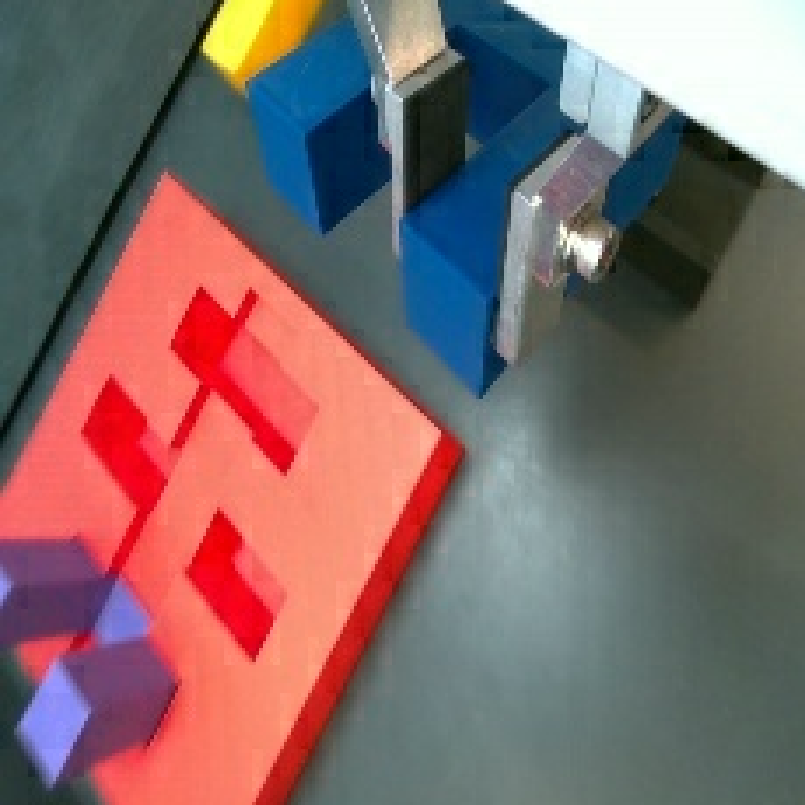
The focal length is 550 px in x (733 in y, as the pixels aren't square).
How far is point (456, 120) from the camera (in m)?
0.151
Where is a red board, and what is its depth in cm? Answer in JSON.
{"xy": [257, 484], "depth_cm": 29.9}
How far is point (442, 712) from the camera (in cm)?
30.5
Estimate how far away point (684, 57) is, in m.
0.067
